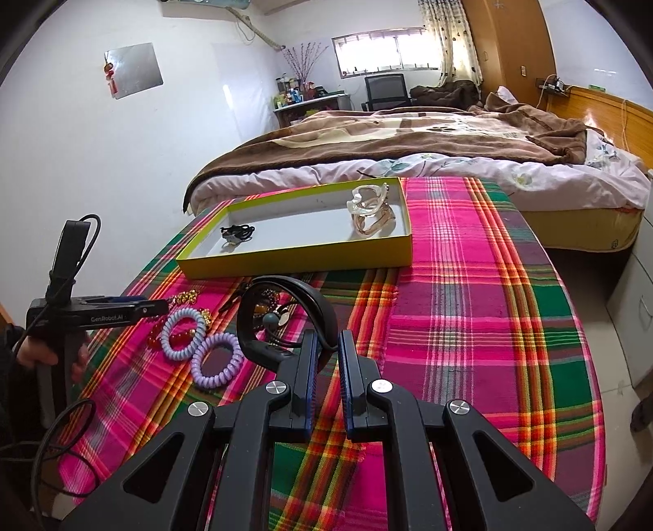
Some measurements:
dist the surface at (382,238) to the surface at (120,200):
149.8 centimetres
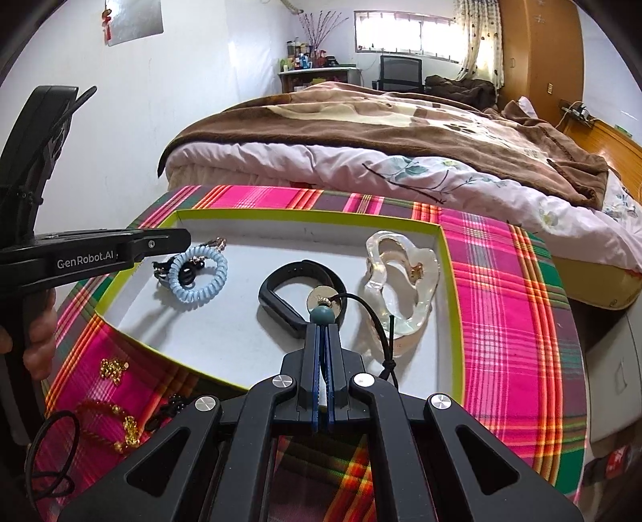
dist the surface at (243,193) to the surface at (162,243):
19.6 centimetres
